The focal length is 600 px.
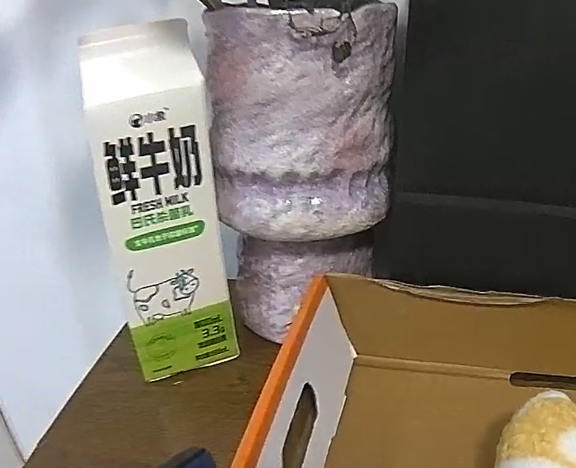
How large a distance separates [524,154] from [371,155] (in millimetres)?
95

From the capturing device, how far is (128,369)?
1.385 ft

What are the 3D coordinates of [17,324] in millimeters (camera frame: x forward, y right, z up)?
(683, -342, -100)

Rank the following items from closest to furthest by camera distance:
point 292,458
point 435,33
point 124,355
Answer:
point 292,458, point 435,33, point 124,355

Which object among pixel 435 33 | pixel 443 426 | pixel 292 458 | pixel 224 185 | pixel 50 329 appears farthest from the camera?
pixel 50 329

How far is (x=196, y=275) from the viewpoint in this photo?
15.27 inches

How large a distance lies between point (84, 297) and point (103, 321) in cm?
3.4

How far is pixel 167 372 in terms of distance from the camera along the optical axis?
16.08 inches

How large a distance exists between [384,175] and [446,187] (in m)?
0.041

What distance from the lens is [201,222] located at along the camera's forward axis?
37.6 cm

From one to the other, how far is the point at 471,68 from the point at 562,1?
0.218 feet

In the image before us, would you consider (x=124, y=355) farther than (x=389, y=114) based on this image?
Yes

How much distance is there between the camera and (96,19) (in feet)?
1.613

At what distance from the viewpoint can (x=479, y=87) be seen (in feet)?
1.072

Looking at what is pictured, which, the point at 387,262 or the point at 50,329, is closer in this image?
the point at 387,262

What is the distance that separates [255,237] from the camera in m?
0.387

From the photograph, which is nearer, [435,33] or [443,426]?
[435,33]

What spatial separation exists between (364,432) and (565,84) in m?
0.242

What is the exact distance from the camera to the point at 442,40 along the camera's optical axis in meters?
0.323

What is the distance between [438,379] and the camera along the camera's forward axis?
386 mm

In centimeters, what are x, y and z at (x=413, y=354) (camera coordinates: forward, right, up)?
(39.6, 8.5, -8.2)

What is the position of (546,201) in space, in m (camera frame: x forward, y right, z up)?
(0.340, 0.157, 0.023)

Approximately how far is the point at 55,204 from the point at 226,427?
1.118 feet
